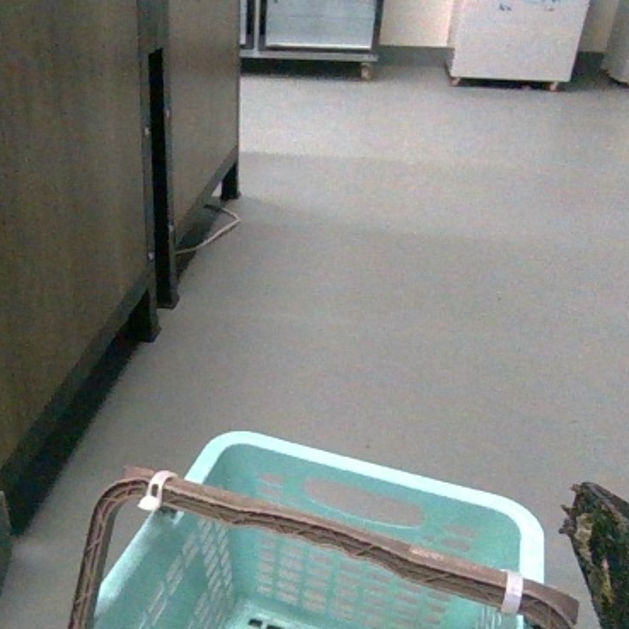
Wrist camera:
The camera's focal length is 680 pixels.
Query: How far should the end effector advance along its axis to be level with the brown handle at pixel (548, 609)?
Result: Around 155 millimeters
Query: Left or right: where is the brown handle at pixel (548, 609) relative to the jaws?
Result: Right
